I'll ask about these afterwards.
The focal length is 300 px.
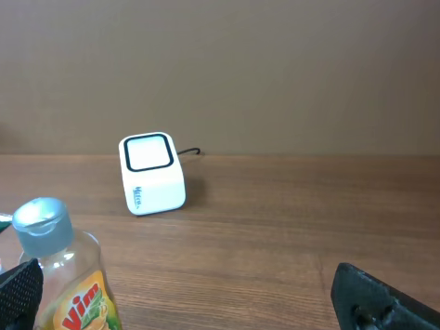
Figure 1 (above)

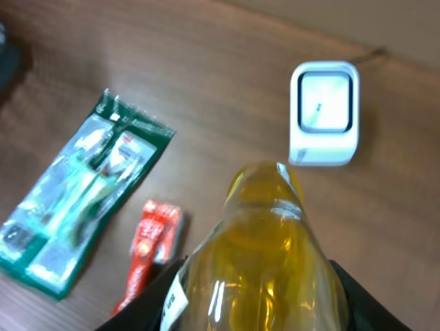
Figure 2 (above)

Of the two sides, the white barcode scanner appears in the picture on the right.
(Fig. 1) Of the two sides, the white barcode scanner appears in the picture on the left.
